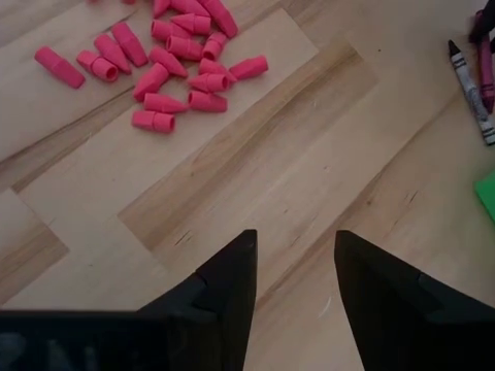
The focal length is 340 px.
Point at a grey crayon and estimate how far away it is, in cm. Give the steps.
Location: (470, 92)
Edge pixels: (448, 41), (494, 144)
Apparent span = √((494 - 448)² + (144 - 41)²) = 113 px
True span ≈ 9.2 cm
Distance from the camera = focal length · true span / apparent span = 340 · 9.2 / 113 = 27.7 cm
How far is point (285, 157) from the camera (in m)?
0.219
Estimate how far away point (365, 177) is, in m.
0.234
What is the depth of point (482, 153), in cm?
26.6
